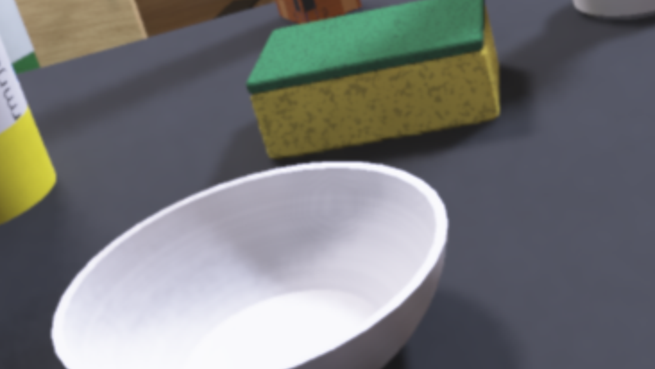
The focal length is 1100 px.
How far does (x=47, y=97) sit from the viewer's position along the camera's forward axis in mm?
686

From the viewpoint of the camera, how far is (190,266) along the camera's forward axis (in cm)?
40.3

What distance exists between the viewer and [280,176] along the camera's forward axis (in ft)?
1.334

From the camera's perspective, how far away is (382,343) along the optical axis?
0.311 meters

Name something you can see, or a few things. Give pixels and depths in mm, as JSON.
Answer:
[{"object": "bowl", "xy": [256, 294], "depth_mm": 401}, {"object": "sponge", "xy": [376, 76], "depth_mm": 486}]

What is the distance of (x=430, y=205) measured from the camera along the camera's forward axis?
0.356m
